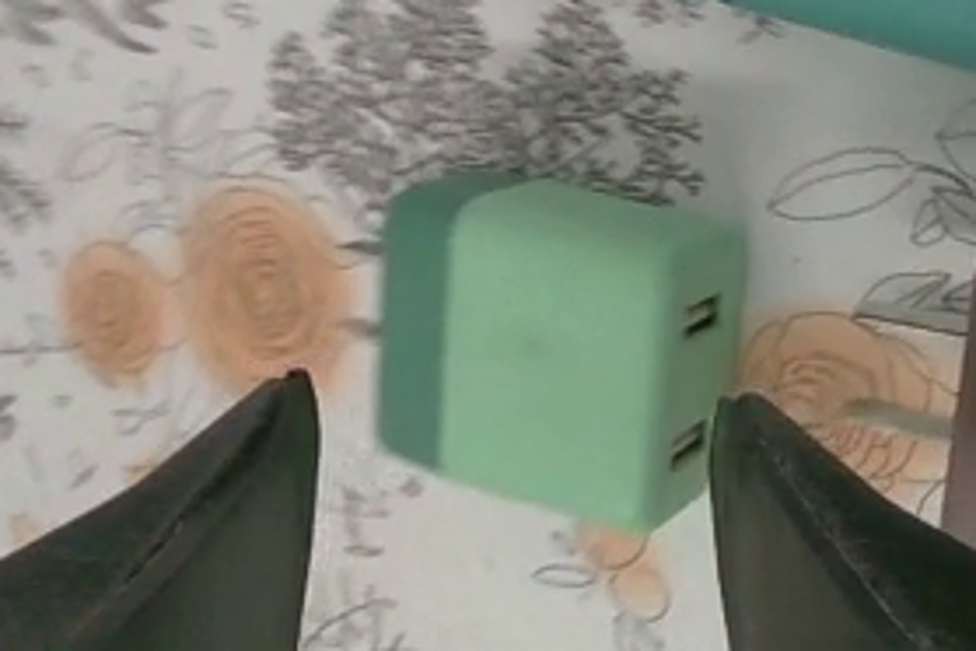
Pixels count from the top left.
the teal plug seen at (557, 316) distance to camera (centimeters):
17.8
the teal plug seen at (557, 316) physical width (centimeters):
4.8
